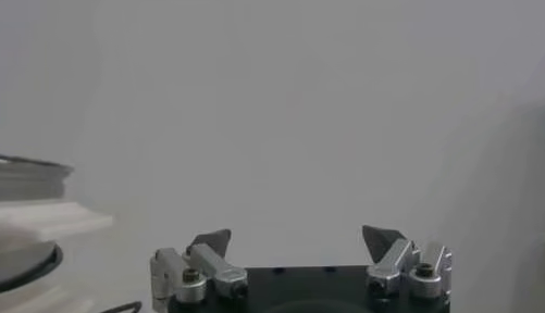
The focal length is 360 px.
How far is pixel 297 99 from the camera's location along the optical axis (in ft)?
1.91

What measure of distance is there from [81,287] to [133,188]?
162mm

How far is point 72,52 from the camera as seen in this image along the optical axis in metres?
0.58

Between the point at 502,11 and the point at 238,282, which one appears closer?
the point at 238,282

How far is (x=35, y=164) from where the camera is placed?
23.8 centimetres

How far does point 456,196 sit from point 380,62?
0.847 feet

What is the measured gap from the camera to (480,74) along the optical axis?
60.1 cm

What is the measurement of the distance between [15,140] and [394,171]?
0.60 metres

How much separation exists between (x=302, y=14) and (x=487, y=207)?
0.45 meters

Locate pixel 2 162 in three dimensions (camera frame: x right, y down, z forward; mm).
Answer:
(-156, 4, 213)

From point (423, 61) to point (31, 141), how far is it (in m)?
0.65

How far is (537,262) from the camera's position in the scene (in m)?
0.58

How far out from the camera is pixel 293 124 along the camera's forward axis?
57.8 centimetres

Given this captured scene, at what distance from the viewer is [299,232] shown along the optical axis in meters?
0.56

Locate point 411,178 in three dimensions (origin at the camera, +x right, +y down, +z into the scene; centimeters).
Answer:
(23.1, 3.7, 58.3)

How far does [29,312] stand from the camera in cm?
22.3

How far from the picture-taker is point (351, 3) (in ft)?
1.95

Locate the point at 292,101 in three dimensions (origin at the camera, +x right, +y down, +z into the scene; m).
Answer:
(0.032, -0.089, 0.580)

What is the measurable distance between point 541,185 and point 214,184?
55.6 centimetres
